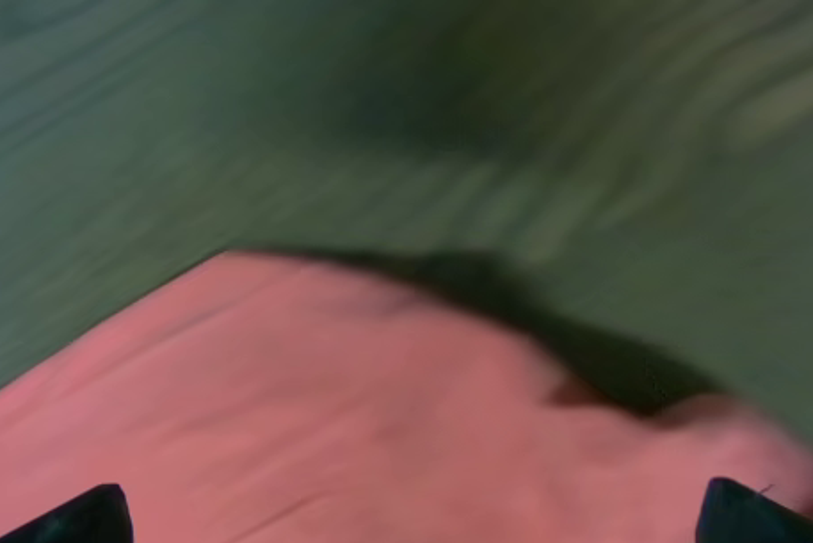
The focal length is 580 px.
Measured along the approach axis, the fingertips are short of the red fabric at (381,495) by 0.140 metres.
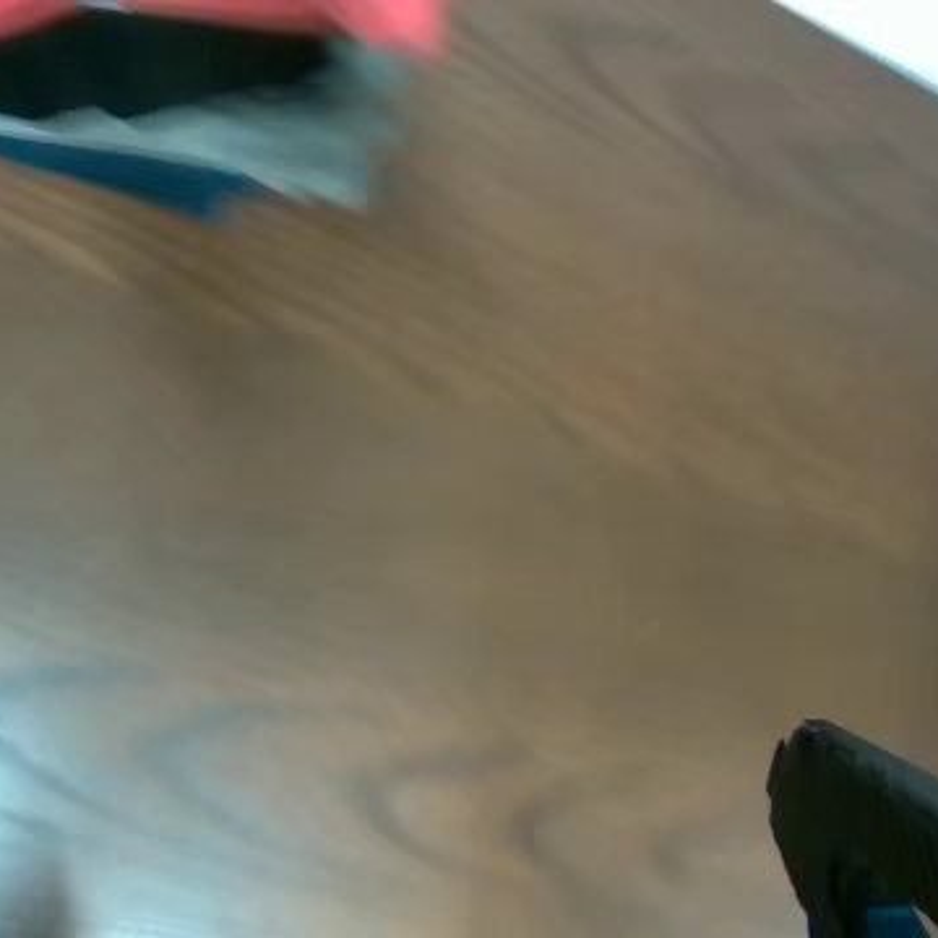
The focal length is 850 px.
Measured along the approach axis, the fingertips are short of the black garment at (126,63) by 0.339 metres.
